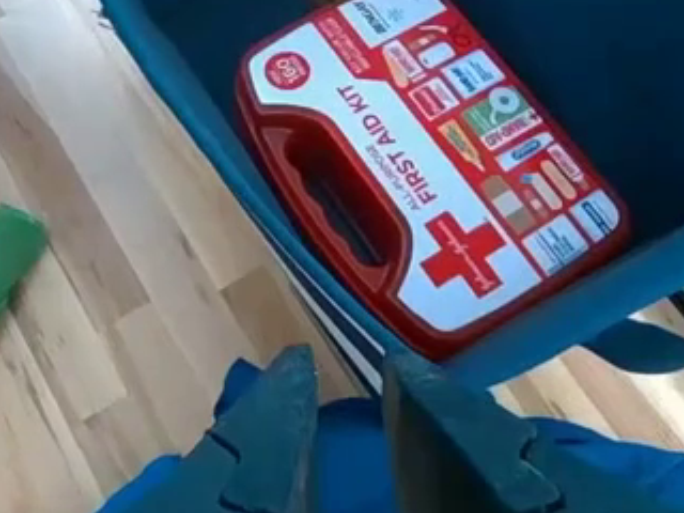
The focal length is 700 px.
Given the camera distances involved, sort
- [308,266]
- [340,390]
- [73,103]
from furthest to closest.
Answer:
[73,103] → [340,390] → [308,266]

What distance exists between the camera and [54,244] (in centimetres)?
49.1

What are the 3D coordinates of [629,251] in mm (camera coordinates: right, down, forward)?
(173, -3, 433)

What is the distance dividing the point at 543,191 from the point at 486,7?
15.8 cm

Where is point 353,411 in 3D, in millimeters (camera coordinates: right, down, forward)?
(6, 93, 421)

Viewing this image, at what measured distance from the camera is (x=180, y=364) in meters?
0.472

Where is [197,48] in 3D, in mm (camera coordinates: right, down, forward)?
(-111, -160, 526)

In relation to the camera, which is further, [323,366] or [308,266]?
[323,366]

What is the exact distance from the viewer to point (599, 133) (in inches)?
18.32

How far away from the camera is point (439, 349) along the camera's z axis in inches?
15.78

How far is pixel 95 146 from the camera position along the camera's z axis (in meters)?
0.520

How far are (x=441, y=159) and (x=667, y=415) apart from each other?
0.242 meters

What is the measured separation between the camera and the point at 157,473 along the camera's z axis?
0.431 m

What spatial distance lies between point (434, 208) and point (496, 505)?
37.0cm

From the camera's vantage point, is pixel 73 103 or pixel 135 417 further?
pixel 73 103

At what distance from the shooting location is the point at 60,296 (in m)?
0.479

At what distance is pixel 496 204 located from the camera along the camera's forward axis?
43.2 centimetres

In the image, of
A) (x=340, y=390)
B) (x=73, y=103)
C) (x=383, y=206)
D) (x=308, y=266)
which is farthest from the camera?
(x=73, y=103)

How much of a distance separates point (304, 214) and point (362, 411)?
0.414ft

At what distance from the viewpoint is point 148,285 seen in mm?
488

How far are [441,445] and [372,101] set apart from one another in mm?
393

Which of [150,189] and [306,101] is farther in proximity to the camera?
[150,189]

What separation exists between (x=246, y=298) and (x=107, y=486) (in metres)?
0.155
